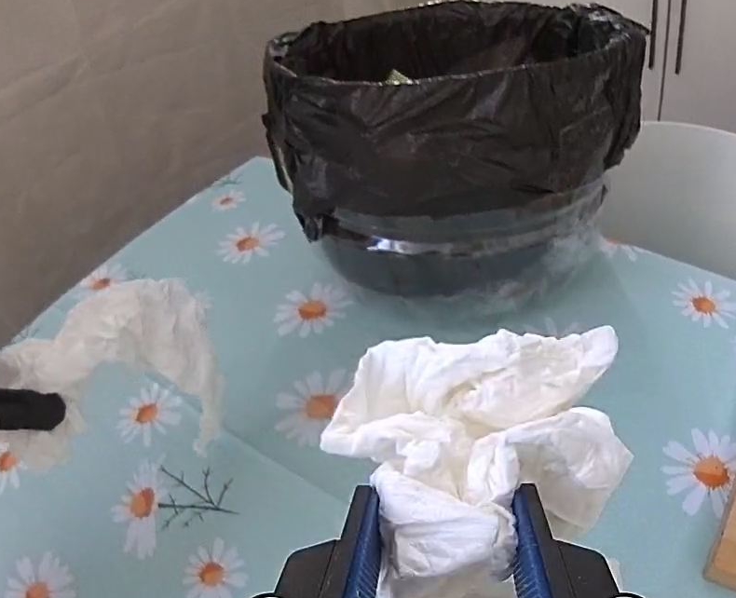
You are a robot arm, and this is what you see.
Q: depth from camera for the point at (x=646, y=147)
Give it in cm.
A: 49 centimeters.
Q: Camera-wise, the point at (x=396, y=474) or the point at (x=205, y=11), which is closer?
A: The point at (x=396, y=474).
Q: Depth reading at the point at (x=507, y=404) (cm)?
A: 13 centimeters.
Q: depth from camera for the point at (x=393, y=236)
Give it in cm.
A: 34 centimeters.
